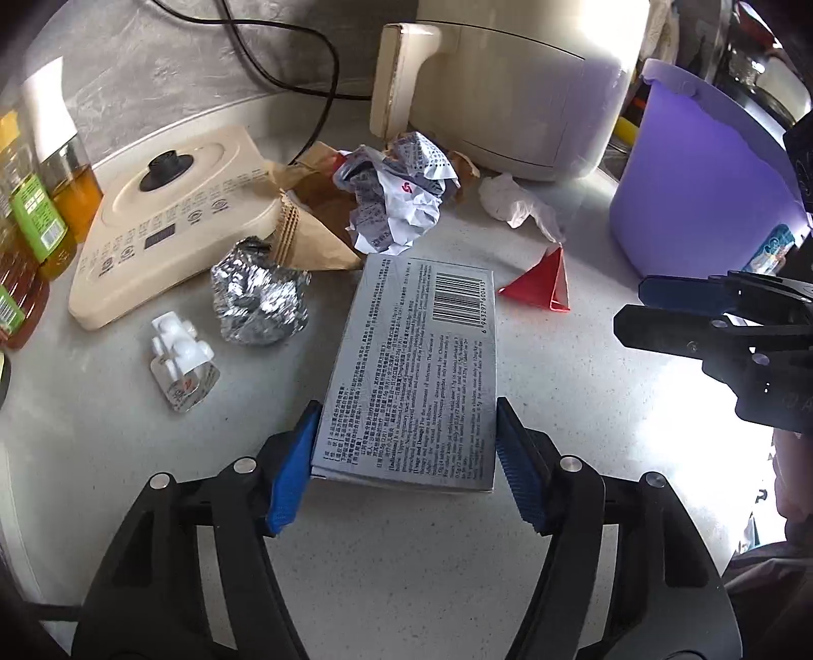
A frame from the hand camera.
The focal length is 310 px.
Operator: Where should a robot be, right or left of the cream induction cooker at pixel [167, 219], to pull it away from the side edge of the picture it's nearest?
Robot: right
Operator: Put a dot at the midpoint of the cream air fryer at pixel [508, 81] and the cream induction cooker at pixel [167, 219]: is the cream induction cooker at pixel [167, 219] to the dot's left or right?
Robot: left
Operator: Picture this frame reflected across its vertical center line. On which side of the foil ball at pixel [258, 300], left or right, does the white tissue at pixel [513, 203] land?
Robot: left
